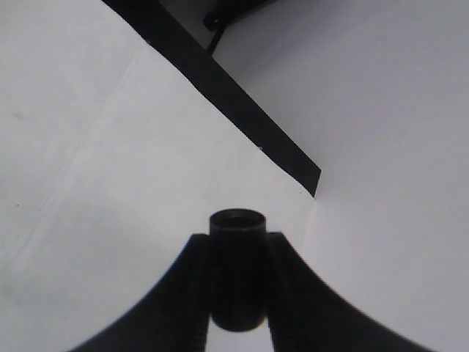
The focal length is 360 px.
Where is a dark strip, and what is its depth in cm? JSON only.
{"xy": [220, 95], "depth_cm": 50.9}
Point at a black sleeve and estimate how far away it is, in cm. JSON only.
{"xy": [237, 268], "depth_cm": 10.9}
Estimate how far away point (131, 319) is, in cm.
7.1
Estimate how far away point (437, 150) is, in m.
0.53
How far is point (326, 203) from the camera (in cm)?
62.1
